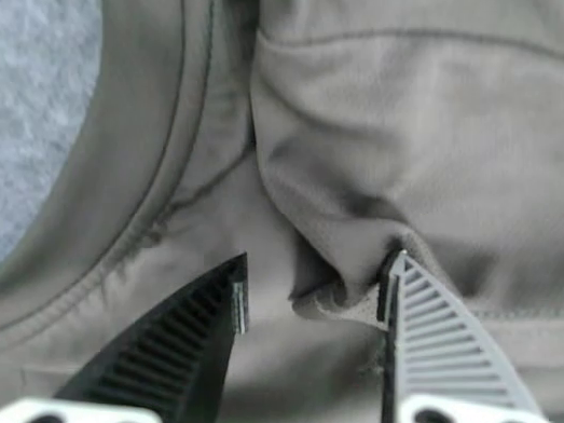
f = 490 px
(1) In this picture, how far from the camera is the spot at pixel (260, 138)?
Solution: About 0.121 metres.
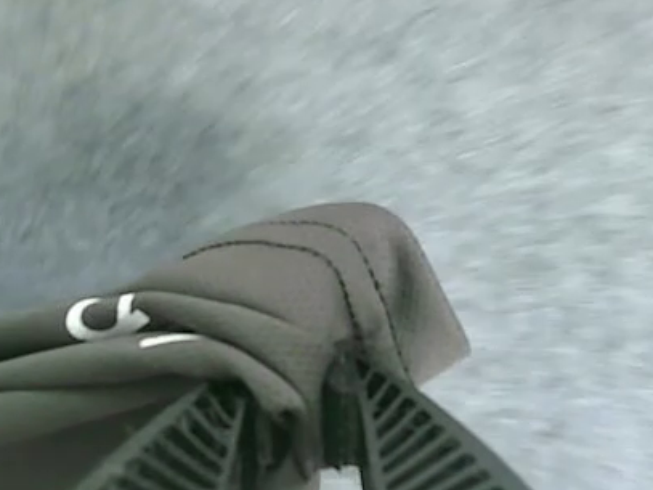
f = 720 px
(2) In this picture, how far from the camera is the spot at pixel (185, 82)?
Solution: About 0.279 metres.
